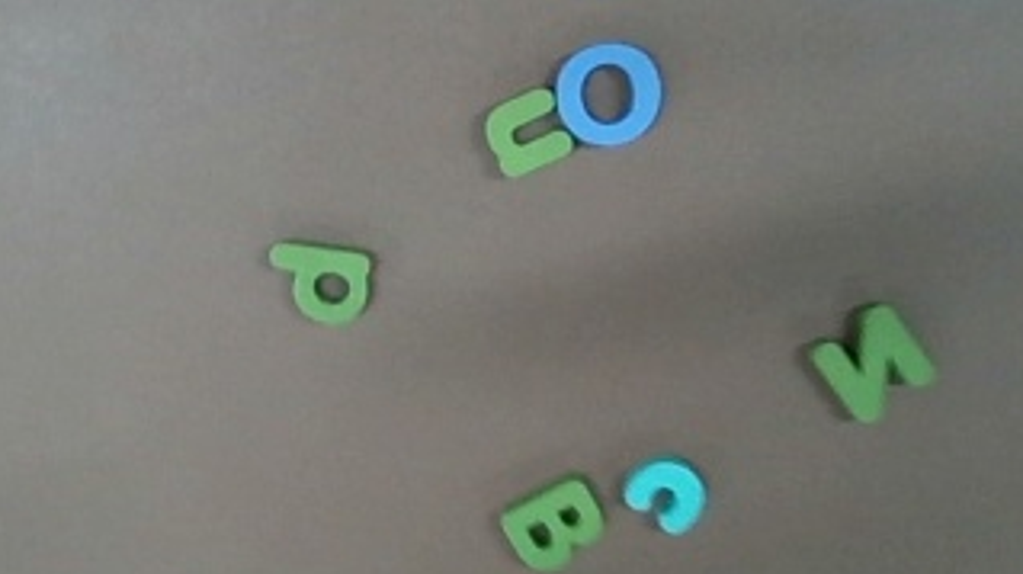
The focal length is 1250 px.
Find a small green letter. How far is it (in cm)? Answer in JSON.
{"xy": [553, 524], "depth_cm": 41.9}
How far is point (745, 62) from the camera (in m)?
0.399
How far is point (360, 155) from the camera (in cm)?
40.4
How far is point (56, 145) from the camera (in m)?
0.403
